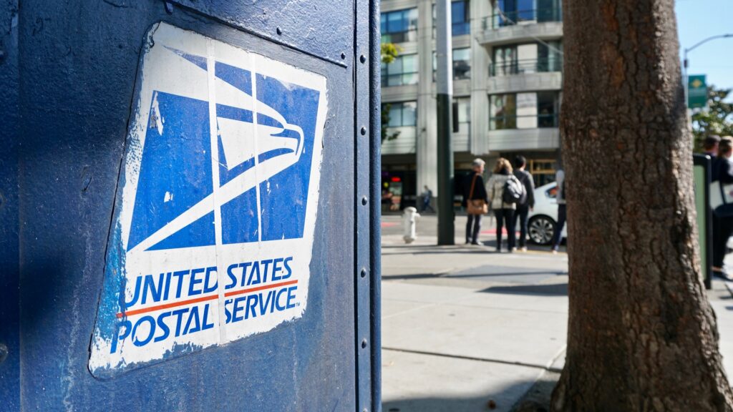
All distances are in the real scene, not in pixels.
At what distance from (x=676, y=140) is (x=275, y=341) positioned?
2.22 m

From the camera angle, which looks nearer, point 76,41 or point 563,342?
point 76,41

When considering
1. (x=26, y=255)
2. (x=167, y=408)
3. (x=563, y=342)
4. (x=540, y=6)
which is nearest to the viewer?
(x=26, y=255)

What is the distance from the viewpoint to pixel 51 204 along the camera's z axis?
1097mm

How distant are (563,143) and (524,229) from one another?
8.35m

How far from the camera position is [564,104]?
3.30m

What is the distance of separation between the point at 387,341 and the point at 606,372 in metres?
2.05

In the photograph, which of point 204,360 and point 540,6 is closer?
point 204,360

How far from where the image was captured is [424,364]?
4.27 m

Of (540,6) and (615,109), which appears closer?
(615,109)

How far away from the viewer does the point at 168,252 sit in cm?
130

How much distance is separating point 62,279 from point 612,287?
2556 millimetres

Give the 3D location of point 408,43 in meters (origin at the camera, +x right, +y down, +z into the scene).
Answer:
(2.38, -9.20, 38.16)

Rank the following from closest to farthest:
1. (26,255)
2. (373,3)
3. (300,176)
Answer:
(26,255) < (300,176) < (373,3)

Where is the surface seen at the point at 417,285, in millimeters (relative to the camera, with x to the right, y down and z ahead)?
(577, 892, 7586)

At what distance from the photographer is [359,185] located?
1934 millimetres

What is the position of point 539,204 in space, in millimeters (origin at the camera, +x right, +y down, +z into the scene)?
(3378, -35, 13141)

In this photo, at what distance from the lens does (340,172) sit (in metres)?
1.83

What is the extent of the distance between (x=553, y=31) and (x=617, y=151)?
3360cm

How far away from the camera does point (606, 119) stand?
3.08 metres

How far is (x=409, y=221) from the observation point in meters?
13.1

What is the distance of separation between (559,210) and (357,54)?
9.50m

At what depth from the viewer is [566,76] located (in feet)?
10.9
